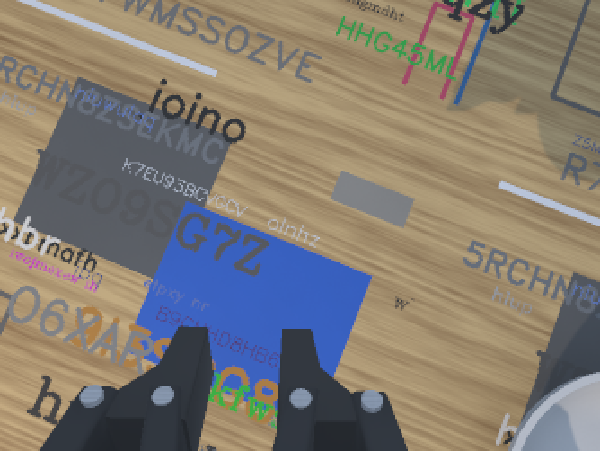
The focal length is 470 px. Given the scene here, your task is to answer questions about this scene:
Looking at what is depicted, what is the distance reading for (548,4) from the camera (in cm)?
21.2

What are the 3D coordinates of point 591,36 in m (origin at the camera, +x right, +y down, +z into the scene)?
(0.135, -0.087, 0.211)

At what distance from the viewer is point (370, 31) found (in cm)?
21.3

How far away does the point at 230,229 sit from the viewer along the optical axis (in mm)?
210

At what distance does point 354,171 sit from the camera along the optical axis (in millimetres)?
210

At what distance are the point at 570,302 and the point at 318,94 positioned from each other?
145 millimetres

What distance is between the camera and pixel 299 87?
21.3 centimetres

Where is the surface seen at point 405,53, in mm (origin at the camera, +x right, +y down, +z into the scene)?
(49, -80, 212)

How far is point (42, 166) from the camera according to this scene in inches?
8.39

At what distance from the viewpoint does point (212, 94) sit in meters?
0.213

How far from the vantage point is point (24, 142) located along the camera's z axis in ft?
0.702

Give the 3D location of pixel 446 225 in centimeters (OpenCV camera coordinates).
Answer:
(6.6, 0.0, 20.8)

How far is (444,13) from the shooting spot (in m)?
0.213
